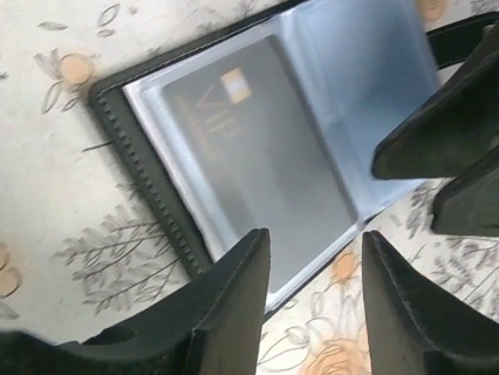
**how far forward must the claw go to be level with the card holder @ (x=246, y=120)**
Around 0.057 meters

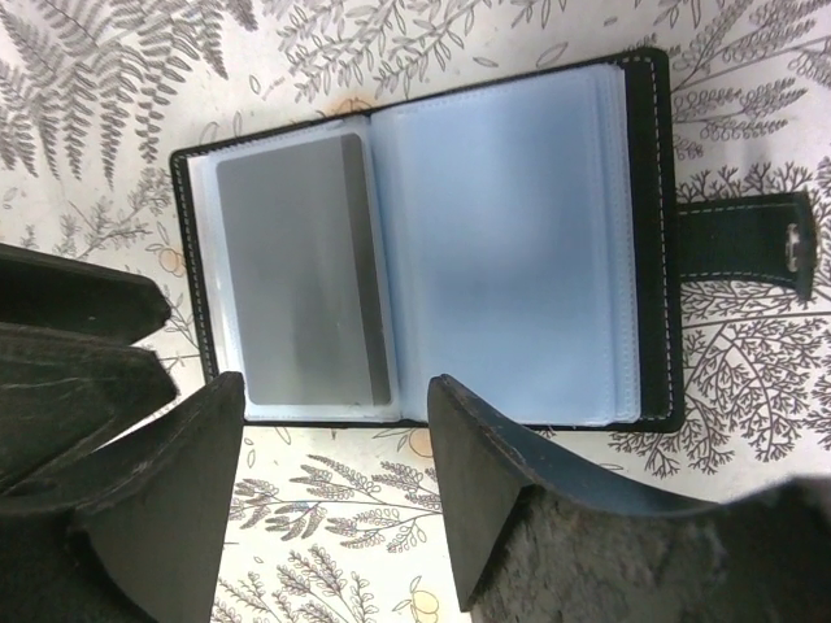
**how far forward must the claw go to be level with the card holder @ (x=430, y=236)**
Around 0.045 meters

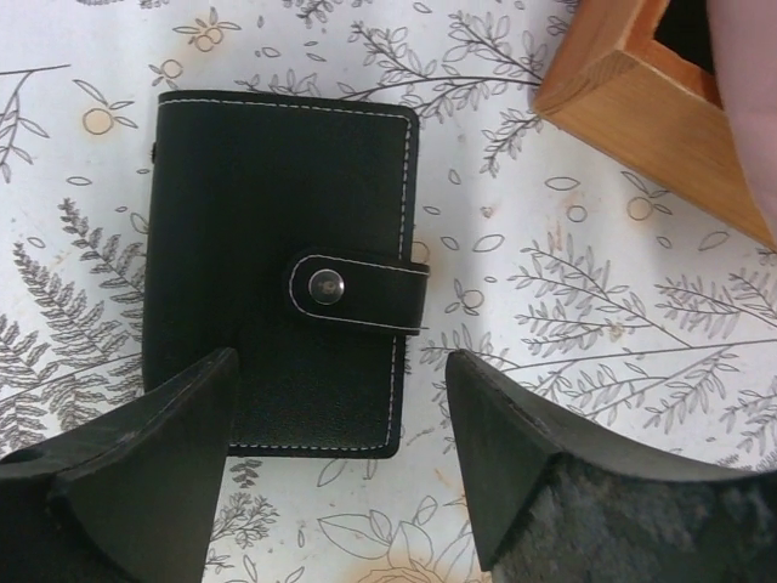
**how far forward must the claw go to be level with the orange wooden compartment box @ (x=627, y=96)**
Around 0.047 meters

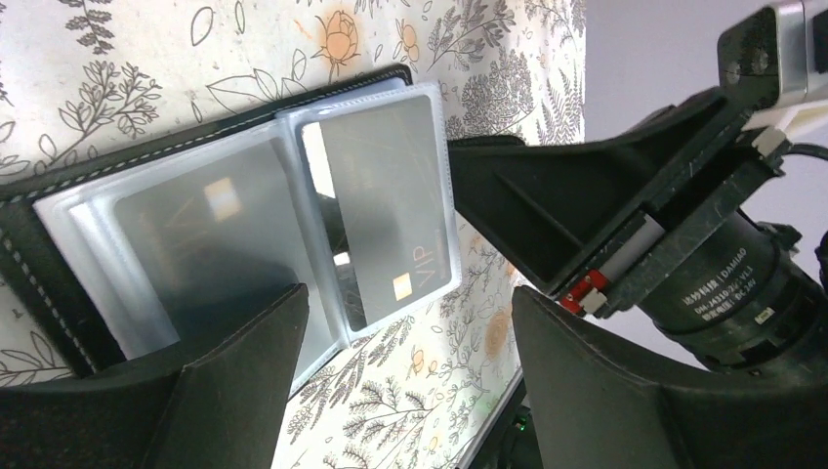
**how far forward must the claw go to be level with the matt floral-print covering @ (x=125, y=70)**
Around 0.019 meters

